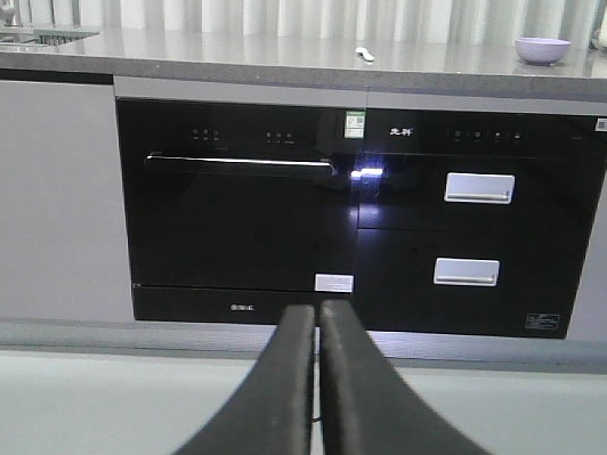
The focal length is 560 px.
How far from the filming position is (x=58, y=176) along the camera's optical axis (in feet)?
4.517

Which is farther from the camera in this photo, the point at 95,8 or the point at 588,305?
the point at 95,8

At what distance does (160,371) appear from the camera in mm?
1554

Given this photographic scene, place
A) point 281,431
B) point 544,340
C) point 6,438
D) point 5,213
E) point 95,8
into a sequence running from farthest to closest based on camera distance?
point 95,8, point 544,340, point 5,213, point 6,438, point 281,431

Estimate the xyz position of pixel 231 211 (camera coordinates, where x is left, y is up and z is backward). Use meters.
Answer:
(0.181, 0.040, -1.409)

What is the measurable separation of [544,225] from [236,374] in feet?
2.922

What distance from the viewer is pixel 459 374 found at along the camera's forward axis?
157.2 cm

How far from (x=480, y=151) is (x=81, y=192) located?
0.971 meters

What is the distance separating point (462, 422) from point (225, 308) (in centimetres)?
66.5

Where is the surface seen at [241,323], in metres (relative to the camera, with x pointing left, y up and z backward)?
(0.169, -0.261, -1.558)

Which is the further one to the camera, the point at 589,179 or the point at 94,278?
the point at 94,278

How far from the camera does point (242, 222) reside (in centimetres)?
142.2

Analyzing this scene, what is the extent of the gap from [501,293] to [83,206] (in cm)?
109.3

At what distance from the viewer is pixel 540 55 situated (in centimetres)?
136.6

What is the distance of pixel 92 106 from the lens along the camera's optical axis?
1.302 meters

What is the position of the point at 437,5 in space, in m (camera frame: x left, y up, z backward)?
(-0.429, 0.712, -1.770)

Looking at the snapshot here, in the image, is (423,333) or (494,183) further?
(423,333)

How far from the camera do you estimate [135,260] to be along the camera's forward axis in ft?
4.845

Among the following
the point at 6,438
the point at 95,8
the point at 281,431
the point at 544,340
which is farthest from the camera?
the point at 95,8

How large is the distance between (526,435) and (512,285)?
1.181 feet

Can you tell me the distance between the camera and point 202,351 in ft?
5.264

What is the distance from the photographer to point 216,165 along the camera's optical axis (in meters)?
1.347

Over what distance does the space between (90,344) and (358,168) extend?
35.54 inches
